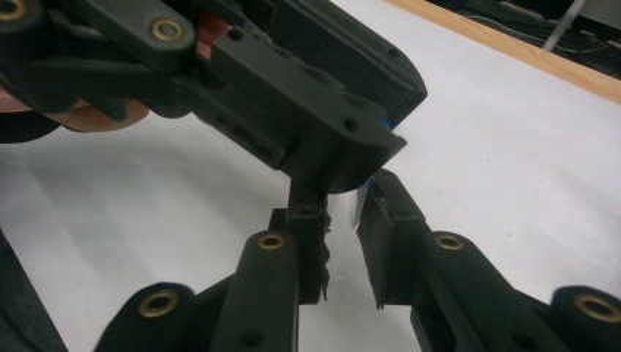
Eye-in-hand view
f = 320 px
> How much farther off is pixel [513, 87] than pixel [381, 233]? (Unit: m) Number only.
0.270
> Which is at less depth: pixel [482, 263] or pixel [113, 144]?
pixel [482, 263]
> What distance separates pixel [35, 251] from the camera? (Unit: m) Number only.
0.212
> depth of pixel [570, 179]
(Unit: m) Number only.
0.273
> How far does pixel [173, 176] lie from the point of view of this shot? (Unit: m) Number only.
0.254
